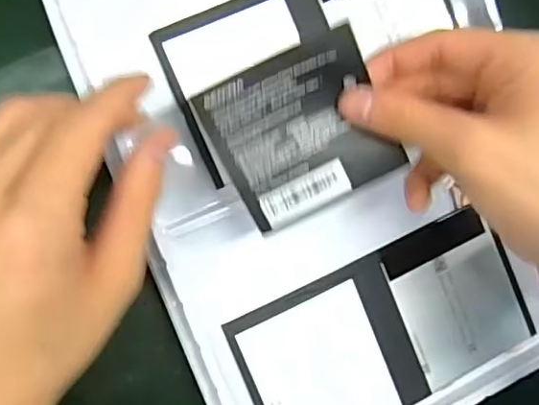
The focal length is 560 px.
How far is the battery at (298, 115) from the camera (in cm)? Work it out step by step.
Edges: (216, 153), (368, 75)
Actual size ≈ 8.0 cm
Size in the image = √((368 − 216)² + (153 − 75)²) = 171 px
Distance = focal length × actual size ÷ size in the image = 560 × 8.0 ÷ 171 = 26.2 cm
